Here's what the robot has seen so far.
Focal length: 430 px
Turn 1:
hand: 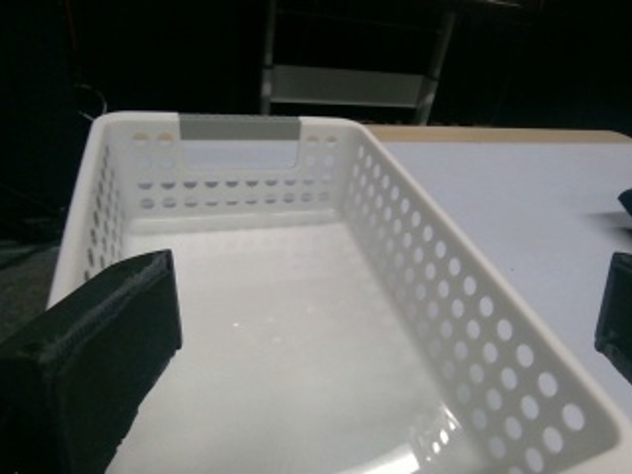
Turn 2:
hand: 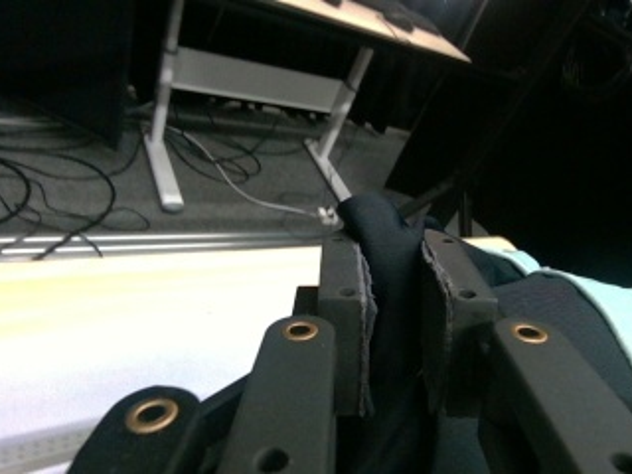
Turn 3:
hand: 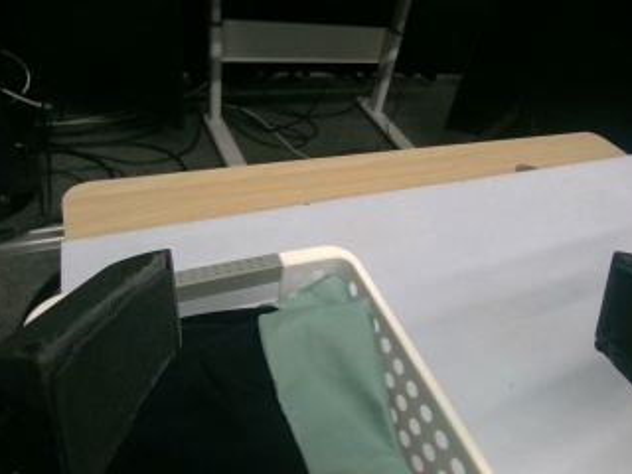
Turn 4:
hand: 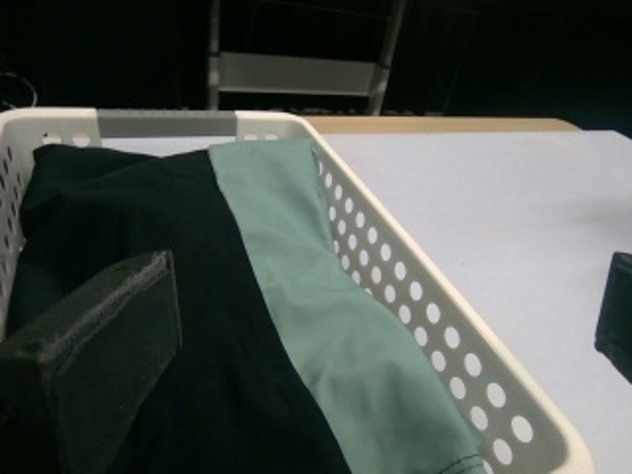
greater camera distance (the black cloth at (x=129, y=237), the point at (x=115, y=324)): black cloth at (x=129, y=237)
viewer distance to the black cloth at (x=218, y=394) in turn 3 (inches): 7.9
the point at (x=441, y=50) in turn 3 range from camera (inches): 93.6
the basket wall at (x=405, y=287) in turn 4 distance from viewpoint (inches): 7.9
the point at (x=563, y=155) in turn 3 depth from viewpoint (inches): 24.8
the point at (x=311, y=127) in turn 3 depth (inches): 73.1
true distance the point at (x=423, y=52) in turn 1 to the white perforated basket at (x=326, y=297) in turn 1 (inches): 74.7
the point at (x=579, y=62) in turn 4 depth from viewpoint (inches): 55.6
